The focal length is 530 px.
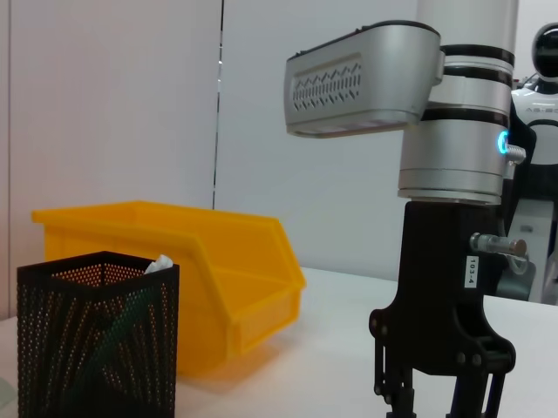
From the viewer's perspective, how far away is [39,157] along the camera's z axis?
579 mm

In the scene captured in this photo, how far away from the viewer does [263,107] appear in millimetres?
867

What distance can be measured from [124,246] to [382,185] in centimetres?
47.4

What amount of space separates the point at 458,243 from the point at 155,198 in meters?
0.584

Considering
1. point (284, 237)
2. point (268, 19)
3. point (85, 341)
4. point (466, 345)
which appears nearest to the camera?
point (466, 345)

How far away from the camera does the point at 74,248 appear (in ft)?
1.543

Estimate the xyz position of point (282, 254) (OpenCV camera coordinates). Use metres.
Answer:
(0.009, 0.042, 0.515)

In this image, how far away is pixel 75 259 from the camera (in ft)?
1.197

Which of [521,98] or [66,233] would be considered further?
[521,98]

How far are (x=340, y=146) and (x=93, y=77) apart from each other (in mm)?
375

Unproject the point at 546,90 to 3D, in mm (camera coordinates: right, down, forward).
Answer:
(1095, -488, 2151)

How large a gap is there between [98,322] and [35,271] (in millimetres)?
66

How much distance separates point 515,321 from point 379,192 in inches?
10.64

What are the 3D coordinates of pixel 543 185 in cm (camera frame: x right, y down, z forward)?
(113.0, -10.7, 224.2)

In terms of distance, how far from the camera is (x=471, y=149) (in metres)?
0.235

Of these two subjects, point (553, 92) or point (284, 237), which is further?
point (553, 92)

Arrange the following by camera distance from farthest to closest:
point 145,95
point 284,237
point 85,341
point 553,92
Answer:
point 553,92
point 145,95
point 284,237
point 85,341

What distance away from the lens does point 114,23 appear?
25.97 inches

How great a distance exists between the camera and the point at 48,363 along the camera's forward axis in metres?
0.321

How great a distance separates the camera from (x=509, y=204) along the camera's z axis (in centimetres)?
142.9

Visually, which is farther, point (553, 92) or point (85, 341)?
point (553, 92)

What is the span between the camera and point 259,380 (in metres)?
0.439

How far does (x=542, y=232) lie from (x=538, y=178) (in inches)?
9.99
